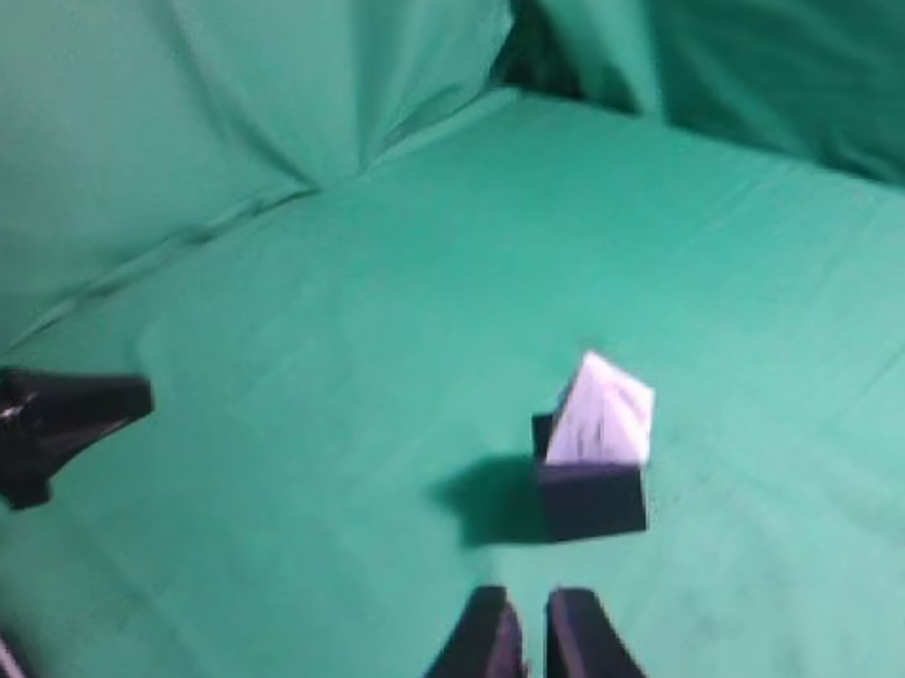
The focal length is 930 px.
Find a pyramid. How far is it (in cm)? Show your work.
Position in the image: (604, 419)
Opposite edges: (596, 461), (607, 363)
Size in pixels = sqrt((607 - 596)**2 + (461 - 363)**2) = 99 px
True size ~ 5.7 cm
Depth = focal length * true size / size in pixels = 930 * 5.7 / 99 = 53.5 cm
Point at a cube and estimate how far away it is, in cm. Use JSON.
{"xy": [591, 498], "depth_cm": 54.2}
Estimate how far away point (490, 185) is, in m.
0.935
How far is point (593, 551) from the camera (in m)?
0.559
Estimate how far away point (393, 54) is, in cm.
91.1
